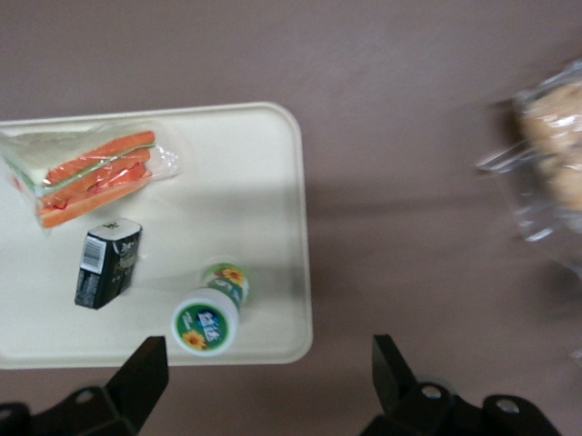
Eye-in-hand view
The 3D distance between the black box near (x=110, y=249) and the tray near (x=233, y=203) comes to 0.12 m.
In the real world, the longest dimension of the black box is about 0.08 m.
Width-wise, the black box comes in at 0.05 m.
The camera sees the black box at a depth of 0.30 m.
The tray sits 0.34 m from the camera.
